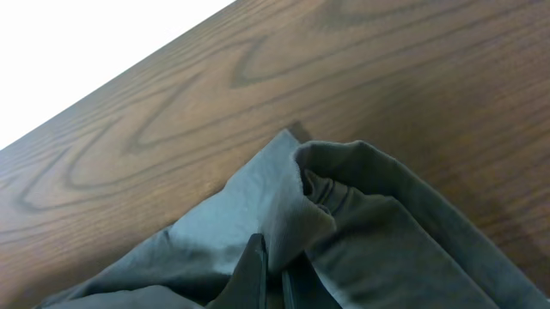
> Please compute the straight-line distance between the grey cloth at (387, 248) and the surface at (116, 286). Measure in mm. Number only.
206
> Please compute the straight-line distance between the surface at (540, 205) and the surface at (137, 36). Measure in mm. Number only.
339
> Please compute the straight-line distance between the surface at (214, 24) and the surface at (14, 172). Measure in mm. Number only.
343
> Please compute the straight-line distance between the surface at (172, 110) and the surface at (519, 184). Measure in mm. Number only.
269
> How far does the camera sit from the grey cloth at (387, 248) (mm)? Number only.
155
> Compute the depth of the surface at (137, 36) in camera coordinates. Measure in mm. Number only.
280
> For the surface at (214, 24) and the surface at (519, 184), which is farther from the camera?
surface at (214, 24)
